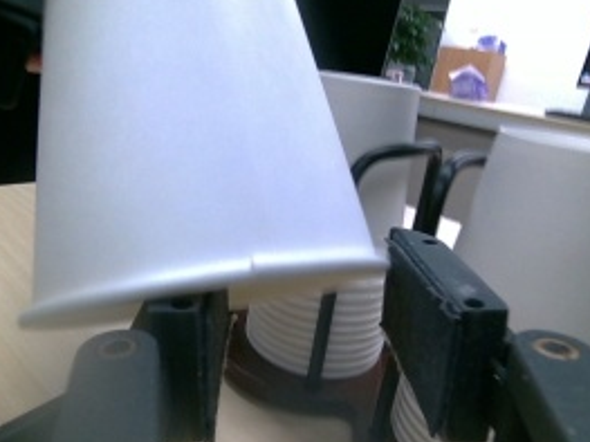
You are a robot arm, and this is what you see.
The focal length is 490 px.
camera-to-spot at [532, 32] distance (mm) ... 2196
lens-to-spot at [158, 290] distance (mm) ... 70
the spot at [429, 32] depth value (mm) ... 2352
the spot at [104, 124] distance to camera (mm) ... 94
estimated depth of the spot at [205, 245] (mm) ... 87
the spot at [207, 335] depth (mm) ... 72
